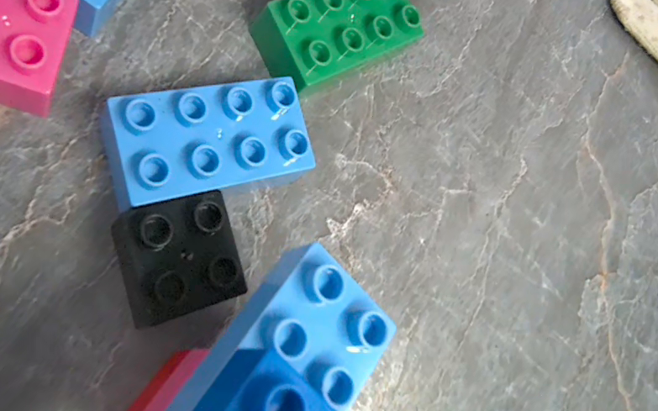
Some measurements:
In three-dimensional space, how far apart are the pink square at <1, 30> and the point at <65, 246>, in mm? 61 mm
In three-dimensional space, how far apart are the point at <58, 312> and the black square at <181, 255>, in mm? 39 mm
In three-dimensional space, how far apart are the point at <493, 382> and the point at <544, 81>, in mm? 145 mm
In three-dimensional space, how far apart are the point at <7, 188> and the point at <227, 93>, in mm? 71 mm
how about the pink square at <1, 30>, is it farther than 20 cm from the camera no
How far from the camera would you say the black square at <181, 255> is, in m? 0.167 m
